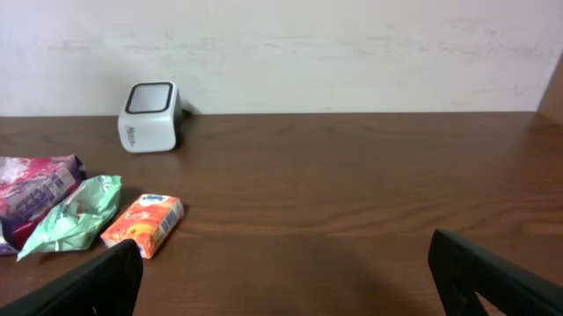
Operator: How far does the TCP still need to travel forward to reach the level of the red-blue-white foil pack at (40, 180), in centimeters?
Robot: 20.6 centimeters.
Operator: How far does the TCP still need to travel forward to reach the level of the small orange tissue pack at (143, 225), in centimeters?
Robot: 16.6 centimeters.
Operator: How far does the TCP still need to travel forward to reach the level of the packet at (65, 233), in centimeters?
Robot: 15.0 centimeters.
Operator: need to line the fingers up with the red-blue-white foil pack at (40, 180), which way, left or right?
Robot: Left.
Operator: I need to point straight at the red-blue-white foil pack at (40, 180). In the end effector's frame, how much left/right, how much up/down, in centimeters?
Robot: 27.1 centimeters left; 8.6 centimeters down.
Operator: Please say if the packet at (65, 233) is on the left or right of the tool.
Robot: Left.
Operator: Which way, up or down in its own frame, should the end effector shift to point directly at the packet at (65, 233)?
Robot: Down.
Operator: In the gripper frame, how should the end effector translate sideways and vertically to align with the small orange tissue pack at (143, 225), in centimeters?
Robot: 14.1 centimeters left; 11.6 centimeters down.
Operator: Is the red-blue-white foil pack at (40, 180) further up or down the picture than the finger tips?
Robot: Up.
